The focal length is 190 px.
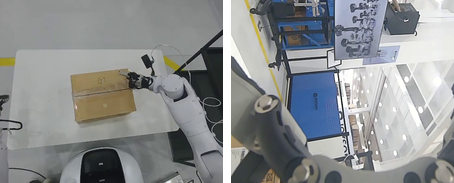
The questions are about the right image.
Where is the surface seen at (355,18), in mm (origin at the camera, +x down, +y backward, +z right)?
(-1117, -2751, 183)

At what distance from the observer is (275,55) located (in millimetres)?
3422

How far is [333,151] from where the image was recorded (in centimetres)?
352.7

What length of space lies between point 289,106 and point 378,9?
2.526 metres

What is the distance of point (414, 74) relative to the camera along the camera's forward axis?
22.536ft

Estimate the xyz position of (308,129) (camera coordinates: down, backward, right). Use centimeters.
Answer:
(67.3, -371.2, -60.5)

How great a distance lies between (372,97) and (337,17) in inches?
181.23

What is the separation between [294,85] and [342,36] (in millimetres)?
1751

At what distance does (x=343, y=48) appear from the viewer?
125.12 inches

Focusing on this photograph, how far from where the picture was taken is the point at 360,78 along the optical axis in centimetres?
677.3

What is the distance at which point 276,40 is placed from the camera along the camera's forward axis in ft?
10.244

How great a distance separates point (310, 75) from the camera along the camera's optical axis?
4.383 metres

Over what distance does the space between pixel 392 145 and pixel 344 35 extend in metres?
5.957

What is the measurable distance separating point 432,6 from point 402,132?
16.285ft

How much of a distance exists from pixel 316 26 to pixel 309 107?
162.1 cm

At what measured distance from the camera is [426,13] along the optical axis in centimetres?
418.4

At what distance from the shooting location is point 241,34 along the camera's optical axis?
2.117 meters

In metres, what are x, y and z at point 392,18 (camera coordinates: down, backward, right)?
(-1.547, -3.715, 1.062)
